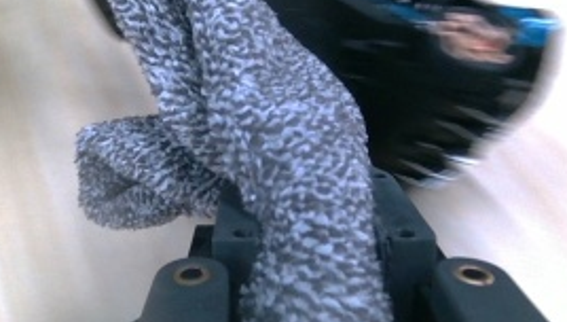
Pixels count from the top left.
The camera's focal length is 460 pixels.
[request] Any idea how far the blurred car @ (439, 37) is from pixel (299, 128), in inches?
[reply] 1.8 in.
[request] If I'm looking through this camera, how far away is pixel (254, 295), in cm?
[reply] 7.6 cm.
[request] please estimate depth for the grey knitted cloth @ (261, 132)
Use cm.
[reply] 8.7 cm.
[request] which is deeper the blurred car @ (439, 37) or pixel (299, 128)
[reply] The blurred car @ (439, 37).
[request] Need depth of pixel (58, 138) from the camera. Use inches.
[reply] 7.4 in.
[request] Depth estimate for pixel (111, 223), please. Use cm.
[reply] 13.1 cm.
